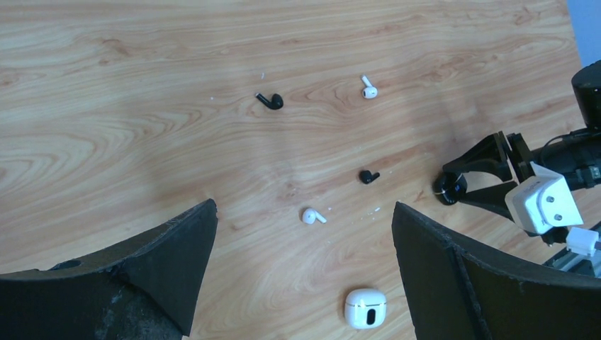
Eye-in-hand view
The range from the camera to pixel (439,183) is forty-three centimetres.
The estimated distance from pixel (205,319) to pixel (255,280) is six centimetres.
The distance from pixel (439,183) to pixel (15,102) is forty-eight centimetres.
Judging by eye, pixel (255,280) is thirty-three centimetres from the camera.
